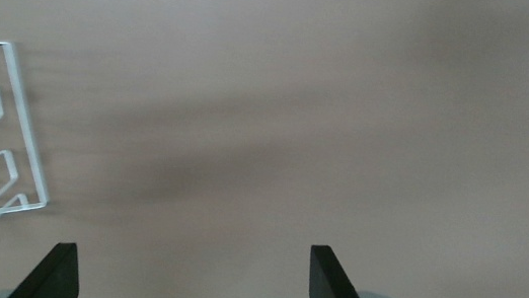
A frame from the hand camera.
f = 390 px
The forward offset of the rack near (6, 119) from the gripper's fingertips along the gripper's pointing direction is thirty-six centimetres.
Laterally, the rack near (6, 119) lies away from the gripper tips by twenty-seven centimetres left.
